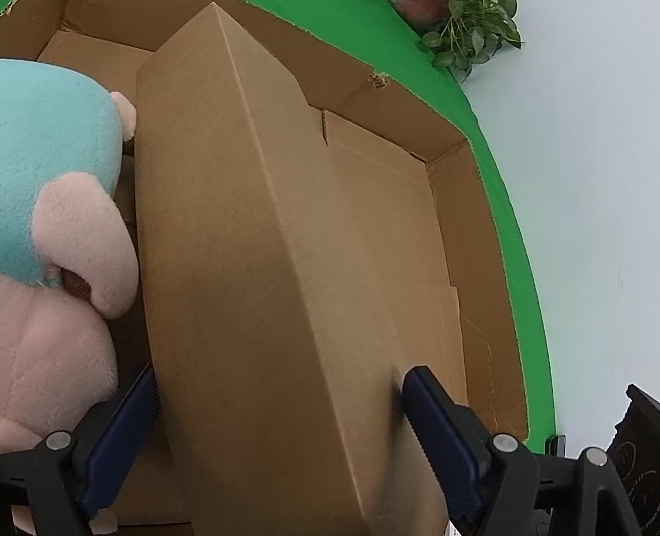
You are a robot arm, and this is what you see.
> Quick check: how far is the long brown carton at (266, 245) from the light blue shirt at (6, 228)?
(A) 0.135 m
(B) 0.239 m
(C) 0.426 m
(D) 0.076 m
D
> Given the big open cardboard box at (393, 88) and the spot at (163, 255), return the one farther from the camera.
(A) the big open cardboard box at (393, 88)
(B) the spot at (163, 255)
A
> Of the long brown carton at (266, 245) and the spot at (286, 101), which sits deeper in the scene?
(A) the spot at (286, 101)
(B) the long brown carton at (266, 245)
A
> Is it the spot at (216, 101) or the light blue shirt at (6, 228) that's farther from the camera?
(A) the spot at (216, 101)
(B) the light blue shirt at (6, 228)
A
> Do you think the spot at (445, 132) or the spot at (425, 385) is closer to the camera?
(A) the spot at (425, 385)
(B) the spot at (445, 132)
A
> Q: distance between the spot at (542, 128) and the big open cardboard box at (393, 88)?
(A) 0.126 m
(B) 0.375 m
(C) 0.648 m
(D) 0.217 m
C
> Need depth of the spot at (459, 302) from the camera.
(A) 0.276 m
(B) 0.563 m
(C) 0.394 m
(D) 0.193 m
C
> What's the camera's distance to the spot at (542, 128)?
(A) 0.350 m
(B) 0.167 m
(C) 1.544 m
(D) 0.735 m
D
